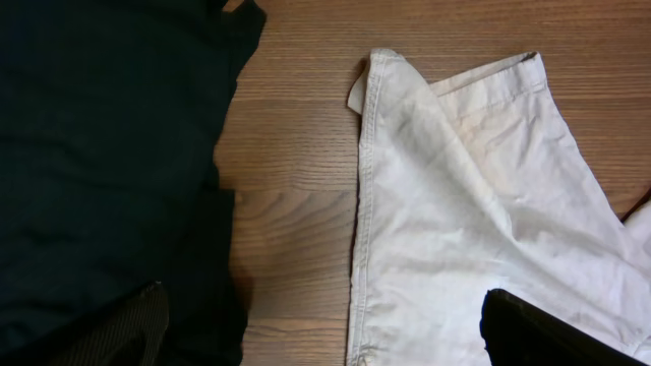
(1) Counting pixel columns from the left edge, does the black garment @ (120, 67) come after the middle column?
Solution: No.
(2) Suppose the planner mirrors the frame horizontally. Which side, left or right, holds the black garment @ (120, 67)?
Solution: Right.
